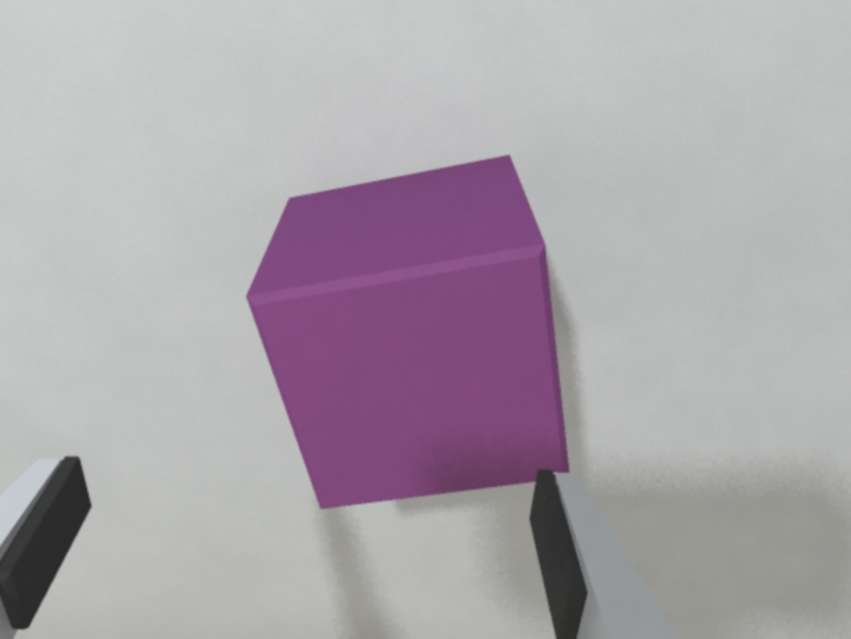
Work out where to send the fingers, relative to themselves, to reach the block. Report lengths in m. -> right by 0.02, up by 0.01, forward by 0.03
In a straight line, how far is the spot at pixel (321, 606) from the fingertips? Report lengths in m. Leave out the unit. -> 0.16
